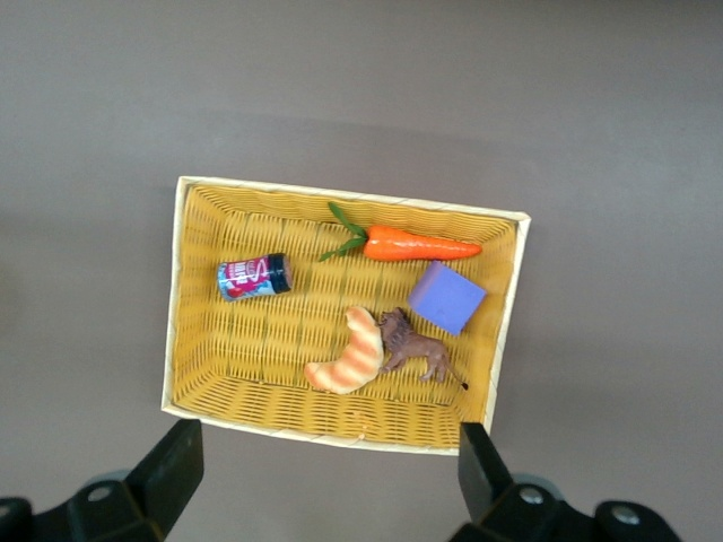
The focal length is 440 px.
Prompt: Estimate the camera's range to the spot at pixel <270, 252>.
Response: About 54.4 cm

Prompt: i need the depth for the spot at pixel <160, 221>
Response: About 55.1 cm

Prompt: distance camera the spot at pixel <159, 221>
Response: About 55.1 cm

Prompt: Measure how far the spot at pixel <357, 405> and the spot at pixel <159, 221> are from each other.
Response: About 34.3 cm

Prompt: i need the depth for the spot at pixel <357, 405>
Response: About 55.7 cm

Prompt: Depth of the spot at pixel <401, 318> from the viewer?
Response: About 53.2 cm

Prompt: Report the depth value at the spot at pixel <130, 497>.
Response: About 10.6 cm

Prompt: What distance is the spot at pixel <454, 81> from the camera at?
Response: About 52.5 cm

